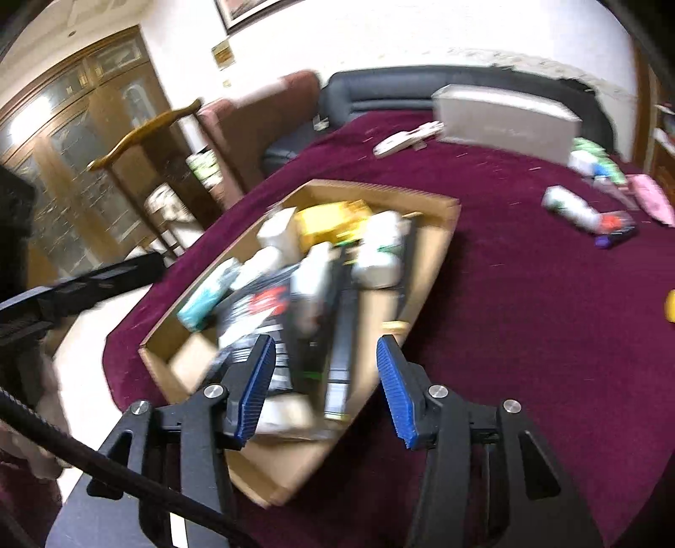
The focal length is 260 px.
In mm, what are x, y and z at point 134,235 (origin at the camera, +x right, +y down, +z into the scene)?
(-2118, -476, 2317)

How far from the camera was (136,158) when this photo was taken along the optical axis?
2.119 m

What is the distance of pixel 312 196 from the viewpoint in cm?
34.2

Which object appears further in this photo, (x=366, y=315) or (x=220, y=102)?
(x=220, y=102)

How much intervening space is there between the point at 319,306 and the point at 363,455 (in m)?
0.117

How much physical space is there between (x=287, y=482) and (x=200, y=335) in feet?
0.556

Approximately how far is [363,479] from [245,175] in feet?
4.681

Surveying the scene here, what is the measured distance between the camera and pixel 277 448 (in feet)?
0.506

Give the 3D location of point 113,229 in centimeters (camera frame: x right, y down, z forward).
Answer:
(-228.2, -53.1, 210.5)

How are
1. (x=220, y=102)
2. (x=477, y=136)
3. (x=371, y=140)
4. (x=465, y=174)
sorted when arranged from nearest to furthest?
1. (x=465, y=174)
2. (x=477, y=136)
3. (x=371, y=140)
4. (x=220, y=102)

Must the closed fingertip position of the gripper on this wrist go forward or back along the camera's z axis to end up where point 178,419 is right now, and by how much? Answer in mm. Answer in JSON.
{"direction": "back", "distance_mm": 60}

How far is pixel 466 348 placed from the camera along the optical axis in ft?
0.568

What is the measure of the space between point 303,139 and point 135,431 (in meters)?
1.499

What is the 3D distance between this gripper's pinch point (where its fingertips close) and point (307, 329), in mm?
59

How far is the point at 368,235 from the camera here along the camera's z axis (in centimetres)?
23.6

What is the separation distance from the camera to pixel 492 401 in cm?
13.9

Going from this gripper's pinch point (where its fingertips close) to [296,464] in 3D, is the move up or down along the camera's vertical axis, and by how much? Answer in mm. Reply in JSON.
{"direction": "down", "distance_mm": 90}

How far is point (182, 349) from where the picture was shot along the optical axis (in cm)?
23.6

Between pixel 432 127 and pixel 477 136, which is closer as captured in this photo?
pixel 477 136

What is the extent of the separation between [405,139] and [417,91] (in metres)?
1.082

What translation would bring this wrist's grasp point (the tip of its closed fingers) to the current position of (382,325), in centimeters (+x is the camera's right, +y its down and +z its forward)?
(4.5, 0.1, 7.2)

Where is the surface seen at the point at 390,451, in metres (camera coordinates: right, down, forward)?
(0.043, 0.114, 0.140)

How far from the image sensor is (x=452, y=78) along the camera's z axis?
37.35 inches

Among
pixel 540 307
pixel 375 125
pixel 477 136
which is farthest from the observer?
pixel 375 125

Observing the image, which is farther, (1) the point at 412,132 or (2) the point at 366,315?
(1) the point at 412,132

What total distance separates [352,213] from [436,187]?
0.141 meters

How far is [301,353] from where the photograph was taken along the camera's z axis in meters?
0.170
